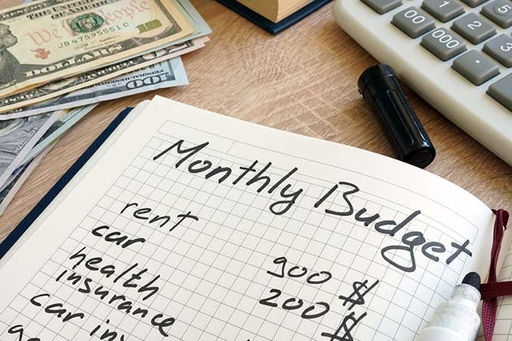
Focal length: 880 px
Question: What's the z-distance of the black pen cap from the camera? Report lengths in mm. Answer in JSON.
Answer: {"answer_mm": 354}

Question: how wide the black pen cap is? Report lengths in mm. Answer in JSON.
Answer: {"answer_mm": 15}

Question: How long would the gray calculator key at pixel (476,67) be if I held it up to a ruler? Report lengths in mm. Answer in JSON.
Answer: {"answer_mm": 19}

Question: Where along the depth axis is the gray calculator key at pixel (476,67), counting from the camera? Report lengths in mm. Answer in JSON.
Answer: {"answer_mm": 357}

